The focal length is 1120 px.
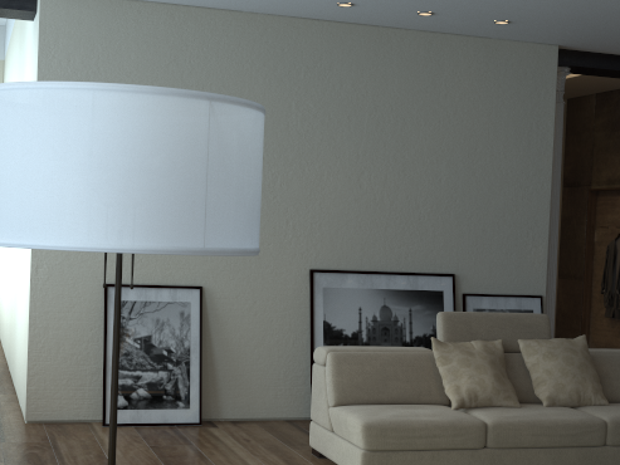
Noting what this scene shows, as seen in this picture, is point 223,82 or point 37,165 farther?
point 223,82

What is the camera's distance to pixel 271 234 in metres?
8.26

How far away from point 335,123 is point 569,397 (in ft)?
9.05

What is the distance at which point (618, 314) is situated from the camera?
36.5ft

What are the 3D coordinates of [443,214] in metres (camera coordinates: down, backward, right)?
(-0.14, -8.67, 1.04)

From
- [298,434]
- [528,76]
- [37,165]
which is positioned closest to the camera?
[37,165]

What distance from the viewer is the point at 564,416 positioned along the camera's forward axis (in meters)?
6.60

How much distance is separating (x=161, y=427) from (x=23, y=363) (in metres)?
1.23

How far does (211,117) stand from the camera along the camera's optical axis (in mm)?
2543

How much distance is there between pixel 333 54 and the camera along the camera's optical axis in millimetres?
8386

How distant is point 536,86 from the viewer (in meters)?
8.89

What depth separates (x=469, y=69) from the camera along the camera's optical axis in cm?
871

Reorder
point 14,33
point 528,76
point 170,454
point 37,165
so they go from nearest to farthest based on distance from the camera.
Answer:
1. point 37,165
2. point 170,454
3. point 528,76
4. point 14,33

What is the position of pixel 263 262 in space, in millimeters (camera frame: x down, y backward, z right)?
(220, -8248, -343)

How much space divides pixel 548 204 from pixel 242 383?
286 cm

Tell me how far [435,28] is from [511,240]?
177cm

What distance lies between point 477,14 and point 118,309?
5629 millimetres

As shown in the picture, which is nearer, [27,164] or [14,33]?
[27,164]

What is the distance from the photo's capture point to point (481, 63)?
28.7 feet

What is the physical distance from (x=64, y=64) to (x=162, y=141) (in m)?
5.59

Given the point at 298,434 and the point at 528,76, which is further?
the point at 528,76

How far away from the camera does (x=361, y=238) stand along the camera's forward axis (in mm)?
8475

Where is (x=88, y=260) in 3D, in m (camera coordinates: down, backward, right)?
(0.20, -7.88, -1.56)
